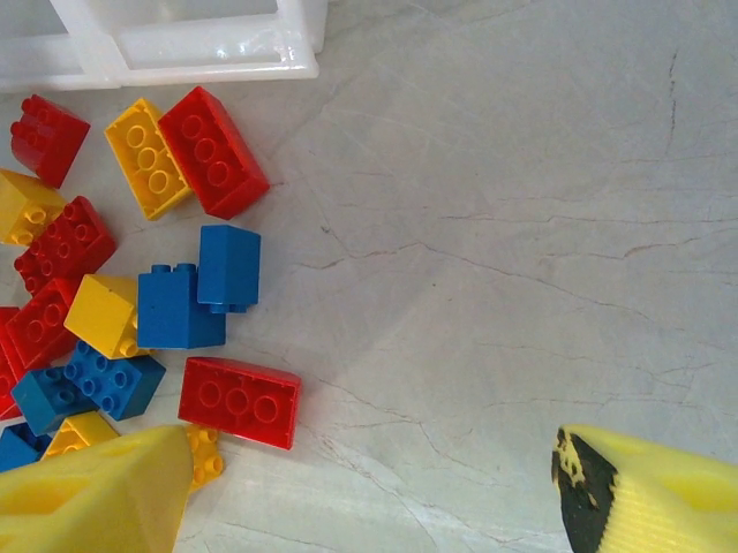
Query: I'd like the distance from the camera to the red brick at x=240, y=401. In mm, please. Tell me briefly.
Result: Depth: 223 millimetres.
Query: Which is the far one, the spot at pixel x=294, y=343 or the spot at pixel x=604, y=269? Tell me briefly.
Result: Looks like the spot at pixel x=294, y=343.
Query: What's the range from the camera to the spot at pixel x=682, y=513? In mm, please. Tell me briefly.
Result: 59 millimetres or so.
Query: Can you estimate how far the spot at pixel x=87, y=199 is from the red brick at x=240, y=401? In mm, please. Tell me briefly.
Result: About 159 millimetres.
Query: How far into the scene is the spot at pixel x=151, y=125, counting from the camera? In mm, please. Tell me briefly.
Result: It's roughly 252 millimetres from the lens.
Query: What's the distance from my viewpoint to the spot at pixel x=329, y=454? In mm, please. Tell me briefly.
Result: The depth is 228 millimetres.
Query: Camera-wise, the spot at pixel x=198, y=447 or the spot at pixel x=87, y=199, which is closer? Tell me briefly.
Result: It looks like the spot at pixel x=198, y=447 is nearer.
